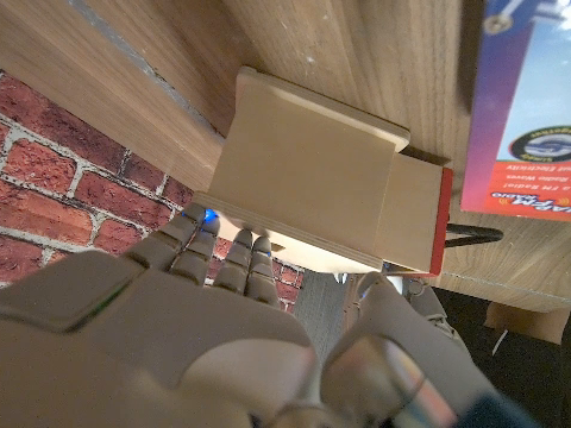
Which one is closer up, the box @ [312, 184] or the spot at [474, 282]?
the box @ [312, 184]
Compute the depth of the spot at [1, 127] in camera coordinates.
approximately 33.0cm
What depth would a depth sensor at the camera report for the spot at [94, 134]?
approximately 42.7cm
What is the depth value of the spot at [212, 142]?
approximately 34.9cm
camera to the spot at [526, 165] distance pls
approximately 12.6cm
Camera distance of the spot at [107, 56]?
approximately 24.1cm
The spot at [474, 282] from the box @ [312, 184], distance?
approximately 61.6cm
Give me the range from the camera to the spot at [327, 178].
approximately 20.9cm
